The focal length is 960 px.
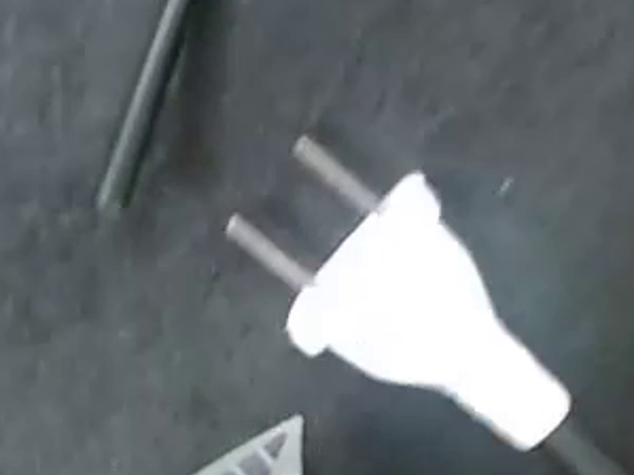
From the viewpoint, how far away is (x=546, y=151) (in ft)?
0.421

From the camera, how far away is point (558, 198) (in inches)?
5.12

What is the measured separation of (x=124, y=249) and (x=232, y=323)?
0.018 m

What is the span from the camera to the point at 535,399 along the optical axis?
0.135m

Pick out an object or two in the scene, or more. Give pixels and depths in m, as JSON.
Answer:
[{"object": "plug", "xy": [423, 312], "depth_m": 0.131}]

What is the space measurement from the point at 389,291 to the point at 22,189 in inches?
1.95

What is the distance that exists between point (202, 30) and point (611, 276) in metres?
0.064

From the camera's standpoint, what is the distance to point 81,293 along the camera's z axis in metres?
0.131

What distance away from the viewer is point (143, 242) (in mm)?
130

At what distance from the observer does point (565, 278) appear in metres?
0.133

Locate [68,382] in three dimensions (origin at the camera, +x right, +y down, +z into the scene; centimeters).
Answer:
(-3.4, 2.0, 13.4)

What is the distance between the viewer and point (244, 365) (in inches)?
5.29

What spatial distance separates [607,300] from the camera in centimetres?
13.4

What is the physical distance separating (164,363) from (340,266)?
1.11 inches

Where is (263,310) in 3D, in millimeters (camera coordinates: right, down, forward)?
(-7, 10, 132)
